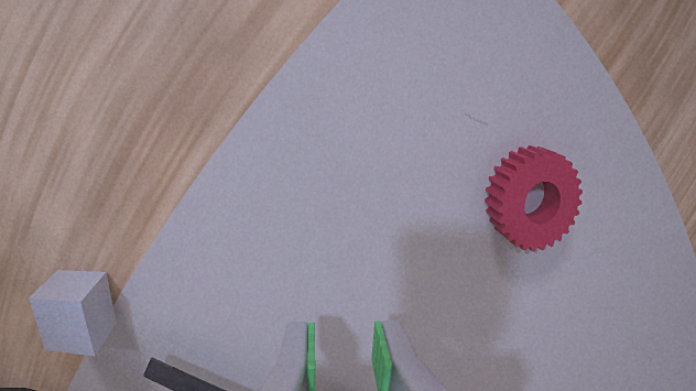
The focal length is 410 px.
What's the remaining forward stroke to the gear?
About 0.020 m.
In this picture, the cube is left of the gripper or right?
Left.
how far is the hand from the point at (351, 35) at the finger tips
About 0.099 m.
